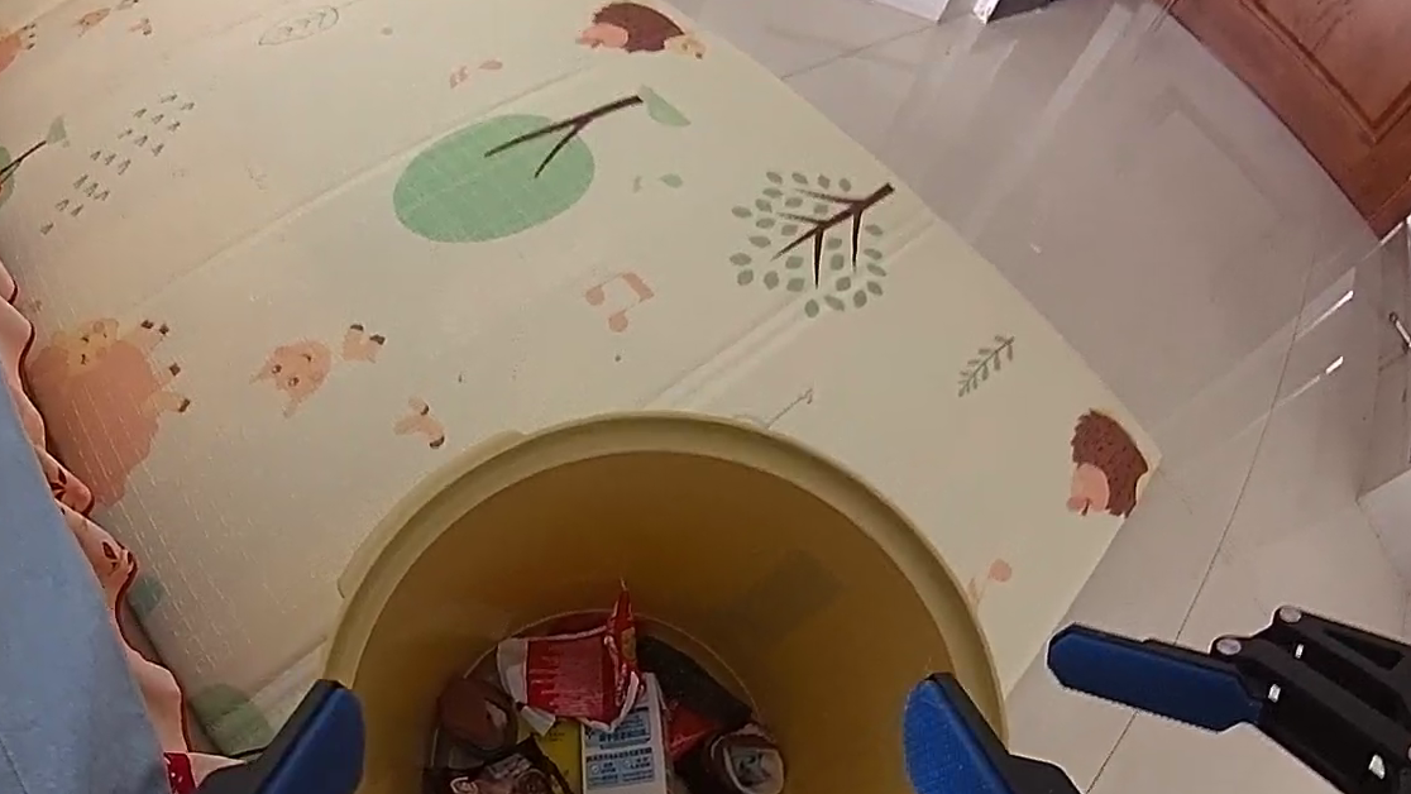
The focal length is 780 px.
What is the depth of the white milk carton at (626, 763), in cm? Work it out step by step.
True span ≈ 5.2 cm
Opposite edges: (582, 769), (665, 759)
Span in the image = sqrt((665 - 582)^2 + (769 - 759)^2) = 84 px
Depth = focal length * true span / span in the image = 780 * 5.2 / 84 = 48.3 cm
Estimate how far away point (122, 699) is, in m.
0.26
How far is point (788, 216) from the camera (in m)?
0.77
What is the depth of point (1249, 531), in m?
0.76
